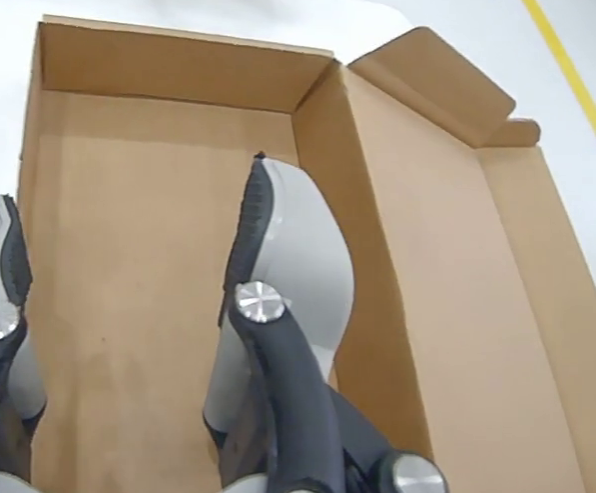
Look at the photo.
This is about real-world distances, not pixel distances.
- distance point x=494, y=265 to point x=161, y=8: 35.0 cm
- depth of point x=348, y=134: 34.6 cm
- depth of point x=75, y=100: 32.2 cm
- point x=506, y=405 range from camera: 35.7 cm
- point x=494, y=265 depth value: 42.9 cm
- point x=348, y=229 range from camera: 34.1 cm
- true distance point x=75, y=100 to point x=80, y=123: 2.1 cm
